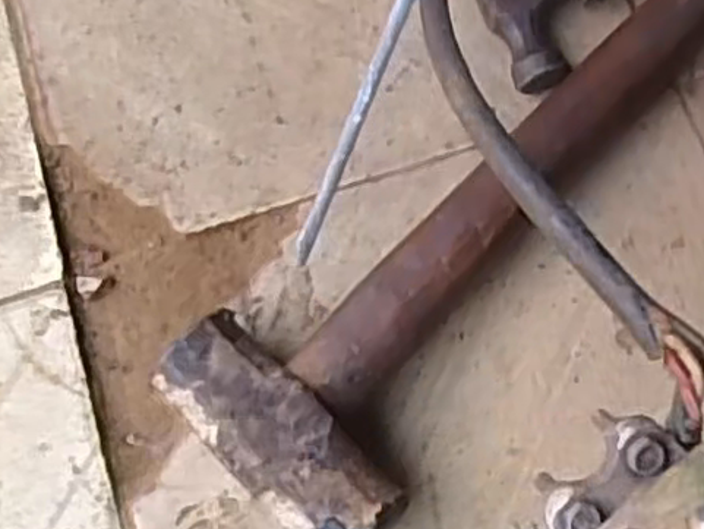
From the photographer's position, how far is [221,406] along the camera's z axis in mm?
372

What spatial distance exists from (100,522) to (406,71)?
0.248 m

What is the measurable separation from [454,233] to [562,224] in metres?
0.078

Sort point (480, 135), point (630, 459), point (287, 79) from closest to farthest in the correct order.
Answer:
point (630, 459)
point (480, 135)
point (287, 79)

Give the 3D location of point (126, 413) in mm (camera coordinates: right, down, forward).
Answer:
(-100, 65, 426)

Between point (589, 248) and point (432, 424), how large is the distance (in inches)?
5.09

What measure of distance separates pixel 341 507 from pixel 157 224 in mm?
159

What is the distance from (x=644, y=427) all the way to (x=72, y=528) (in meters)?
0.245

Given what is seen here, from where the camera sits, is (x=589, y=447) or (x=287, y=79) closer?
(x=589, y=447)

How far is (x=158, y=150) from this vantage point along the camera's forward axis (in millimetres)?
449

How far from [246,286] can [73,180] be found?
0.330ft

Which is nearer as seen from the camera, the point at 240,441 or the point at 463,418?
the point at 240,441

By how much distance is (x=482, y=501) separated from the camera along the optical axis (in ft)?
1.338

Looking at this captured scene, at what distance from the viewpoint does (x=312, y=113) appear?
0.451 meters

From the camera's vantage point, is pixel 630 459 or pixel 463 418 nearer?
pixel 630 459

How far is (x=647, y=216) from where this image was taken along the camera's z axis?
17.30 inches

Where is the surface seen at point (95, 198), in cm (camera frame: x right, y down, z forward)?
(-12.3, -3.2, 45.0)

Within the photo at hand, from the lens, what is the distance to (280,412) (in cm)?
37.4

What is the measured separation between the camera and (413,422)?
41.8 centimetres

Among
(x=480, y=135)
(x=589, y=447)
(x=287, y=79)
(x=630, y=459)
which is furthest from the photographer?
(x=287, y=79)

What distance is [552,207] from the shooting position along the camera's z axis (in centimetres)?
33.1

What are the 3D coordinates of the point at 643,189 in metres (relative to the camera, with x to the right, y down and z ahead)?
(0.134, -0.035, 0.441)

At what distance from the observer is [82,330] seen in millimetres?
435
